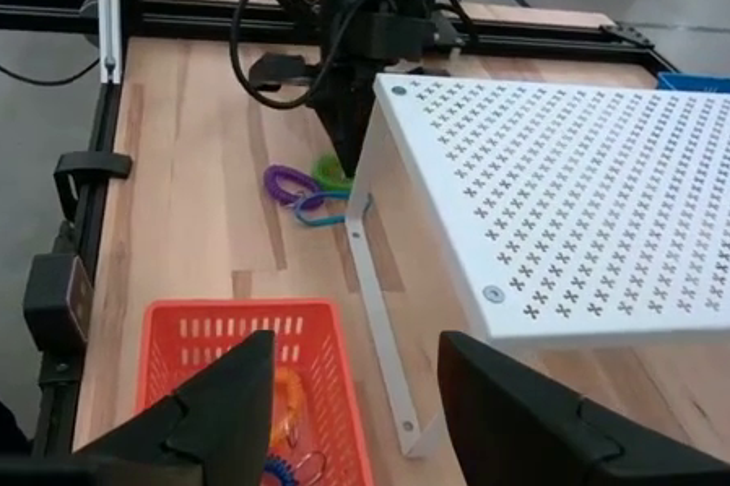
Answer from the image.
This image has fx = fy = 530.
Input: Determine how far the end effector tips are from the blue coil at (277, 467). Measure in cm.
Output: 21.3
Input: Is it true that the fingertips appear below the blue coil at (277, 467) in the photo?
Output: no
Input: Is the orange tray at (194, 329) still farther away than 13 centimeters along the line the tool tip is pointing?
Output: yes
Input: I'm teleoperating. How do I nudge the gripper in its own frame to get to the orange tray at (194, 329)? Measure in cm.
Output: left 7.9 / down 9.6 / forward 19.0
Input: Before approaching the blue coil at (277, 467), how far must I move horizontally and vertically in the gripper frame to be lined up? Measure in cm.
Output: left 2.8 / down 15.7
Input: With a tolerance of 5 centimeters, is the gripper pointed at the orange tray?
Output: no
